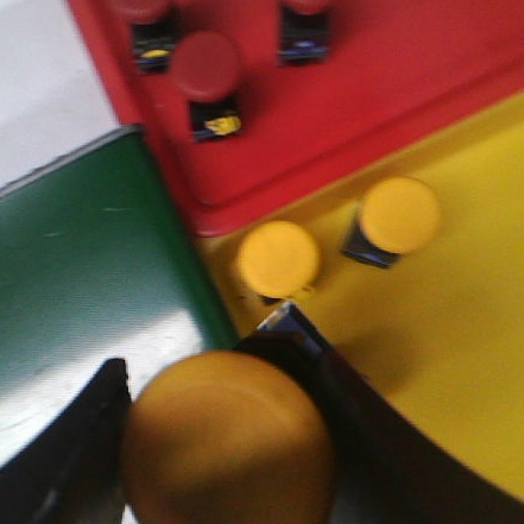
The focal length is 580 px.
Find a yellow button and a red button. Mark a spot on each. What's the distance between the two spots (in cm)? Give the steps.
Yellow button: at (401, 216), depth ≈ 27.8 cm
Red button: at (204, 68), depth ≈ 29.5 cm
Difference in the image plane ≈ 12.0 cm
Depth difference = 29.5 - 27.8 = 1.7 cm
Straight-line distance = √(difference in the image plane² + depth difference²) = √(12.0² + 1.7²) = 12.1 cm
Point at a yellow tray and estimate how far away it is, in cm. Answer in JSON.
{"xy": [477, 335], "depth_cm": 34.2}
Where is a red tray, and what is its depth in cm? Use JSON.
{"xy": [434, 44], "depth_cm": 36.7}
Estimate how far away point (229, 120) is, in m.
0.329
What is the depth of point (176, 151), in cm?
36.4
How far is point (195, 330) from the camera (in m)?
0.287
